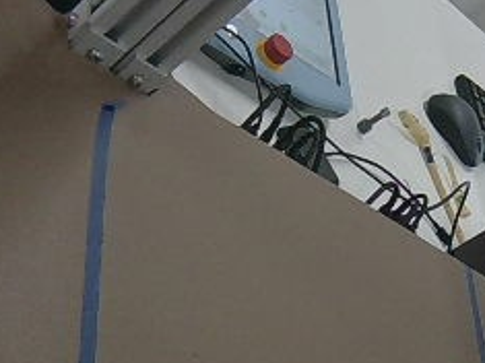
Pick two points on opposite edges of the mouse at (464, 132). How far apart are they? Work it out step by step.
Real span: about 9.8 cm
Edge pixels: (435, 96), (482, 153)
Span in pixels = sqrt((482 - 435)^2 + (153 - 96)^2) = 74 px
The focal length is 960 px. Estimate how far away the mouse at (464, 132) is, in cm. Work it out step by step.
Distance from the camera = focal length * real span / span in pixels = 960 * 9.8 / 74 = 127.1 cm
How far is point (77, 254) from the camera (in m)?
0.541
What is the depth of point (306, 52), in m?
1.011
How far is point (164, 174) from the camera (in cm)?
62.9
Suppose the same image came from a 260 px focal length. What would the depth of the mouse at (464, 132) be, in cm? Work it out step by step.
Distance from the camera = focal length * real span / span in pixels = 260 * 9.8 / 74 = 34.4 cm
